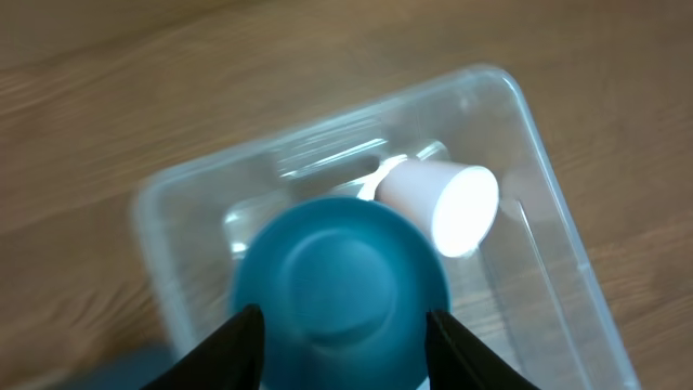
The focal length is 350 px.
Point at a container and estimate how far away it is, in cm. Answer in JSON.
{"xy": [527, 298], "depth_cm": 37.0}
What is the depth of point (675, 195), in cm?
38.6
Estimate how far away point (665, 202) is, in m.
0.39
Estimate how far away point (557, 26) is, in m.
0.40
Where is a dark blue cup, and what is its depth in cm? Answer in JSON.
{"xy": [340, 274], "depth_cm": 33.3}
